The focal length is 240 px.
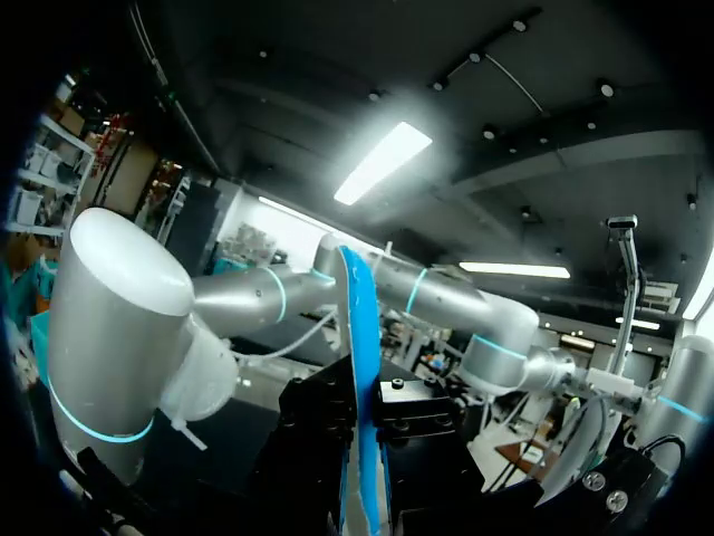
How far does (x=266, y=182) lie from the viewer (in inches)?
177.97

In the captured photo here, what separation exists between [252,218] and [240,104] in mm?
2635

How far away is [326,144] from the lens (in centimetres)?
297.9

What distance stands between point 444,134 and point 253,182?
4.049 metres

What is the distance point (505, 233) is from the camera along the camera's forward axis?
132.00 inches

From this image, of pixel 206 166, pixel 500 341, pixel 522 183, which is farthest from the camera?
pixel 206 166

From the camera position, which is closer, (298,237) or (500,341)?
(500,341)

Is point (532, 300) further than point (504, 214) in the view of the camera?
Yes

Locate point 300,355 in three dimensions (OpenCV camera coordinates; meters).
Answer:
(-0.384, 0.489, 1.342)

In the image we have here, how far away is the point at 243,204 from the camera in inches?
179.42

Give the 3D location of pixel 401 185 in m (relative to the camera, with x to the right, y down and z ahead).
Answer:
(0.567, -1.359, 3.398)

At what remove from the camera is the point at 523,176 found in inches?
71.35

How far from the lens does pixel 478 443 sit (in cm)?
196.7

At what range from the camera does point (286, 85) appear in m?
1.978

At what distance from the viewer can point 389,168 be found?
2.260m

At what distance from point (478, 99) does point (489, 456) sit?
3538 mm

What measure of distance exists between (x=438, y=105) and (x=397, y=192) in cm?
184.5
